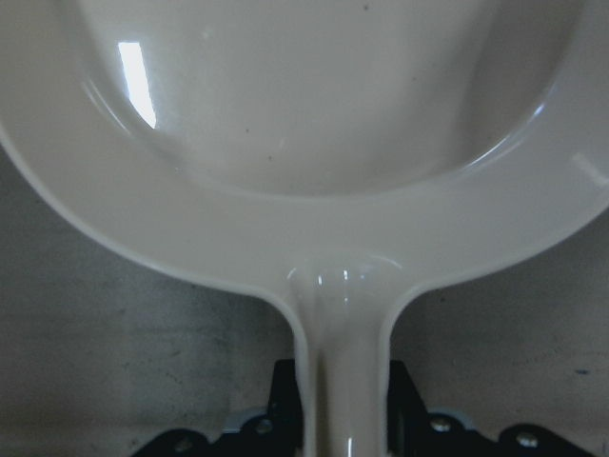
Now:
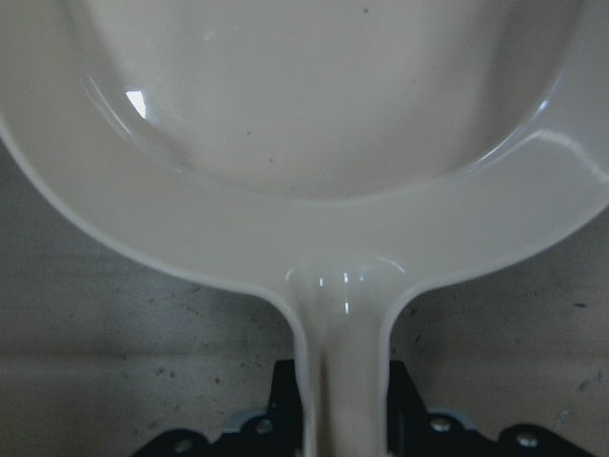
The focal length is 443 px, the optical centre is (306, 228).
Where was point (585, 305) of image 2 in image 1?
[588, 371]
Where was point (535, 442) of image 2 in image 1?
on the gripper
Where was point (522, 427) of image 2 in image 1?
on the gripper
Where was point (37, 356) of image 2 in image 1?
out of view
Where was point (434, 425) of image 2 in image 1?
on the gripper
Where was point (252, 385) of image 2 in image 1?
out of view
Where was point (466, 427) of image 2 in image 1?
on the gripper
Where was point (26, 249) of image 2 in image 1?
out of view
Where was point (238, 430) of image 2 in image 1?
on the gripper
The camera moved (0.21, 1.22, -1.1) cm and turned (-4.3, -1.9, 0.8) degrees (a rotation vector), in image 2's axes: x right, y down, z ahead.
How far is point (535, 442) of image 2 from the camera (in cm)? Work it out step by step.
In image 1: it moves with the camera, so can't triangulate
Depth ≈ 10.2 cm
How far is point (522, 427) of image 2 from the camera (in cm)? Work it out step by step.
In image 1: it moves with the camera, so can't triangulate
Depth ≈ 10.7 cm
